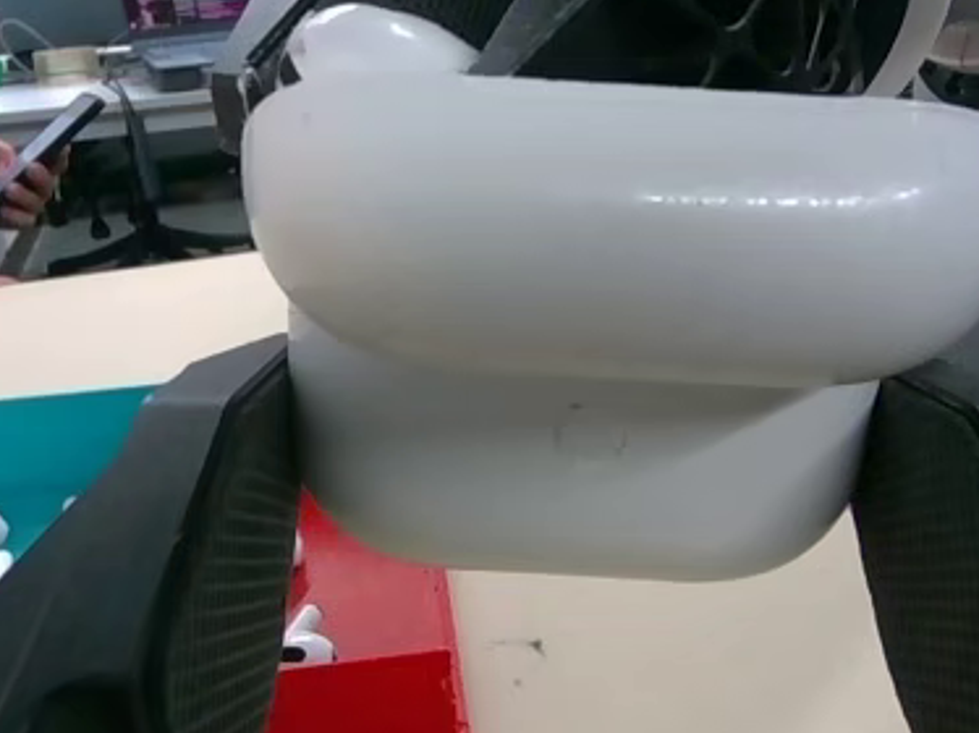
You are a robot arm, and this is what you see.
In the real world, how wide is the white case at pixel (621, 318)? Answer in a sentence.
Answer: The white case at pixel (621, 318) measures 1.8 in across.
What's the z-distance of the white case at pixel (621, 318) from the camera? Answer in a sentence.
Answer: From the lens, the white case at pixel (621, 318) is about 2.7 in away.
